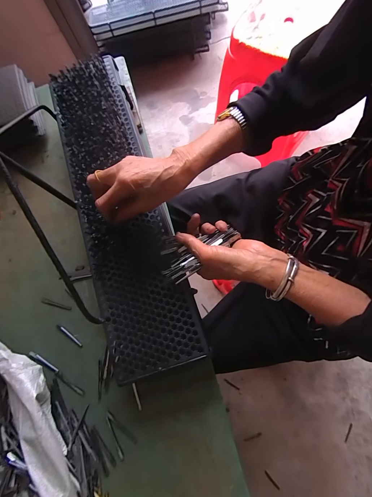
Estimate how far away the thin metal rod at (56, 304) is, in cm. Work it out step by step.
Opposite edges: (41, 299), (71, 309)
Real size ≈ 6.1 cm
Size in pixels = sqrt((71 - 41)^2 + (309 - 299)^2) = 32 px
Focal length ≈ 230 px
Distance = focal length * real size / size in pixels = 230 * 6.1 / 32 = 43.8 cm
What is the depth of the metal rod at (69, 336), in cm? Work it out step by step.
Opposite edges: (57, 325), (82, 347)
Real size ≈ 6.0 cm
Size in pixels = sqrt((82 - 57)^2 + (347 - 325)^2) = 33 px
Distance = focal length * real size / size in pixels = 230 * 6.0 / 33 = 41.8 cm
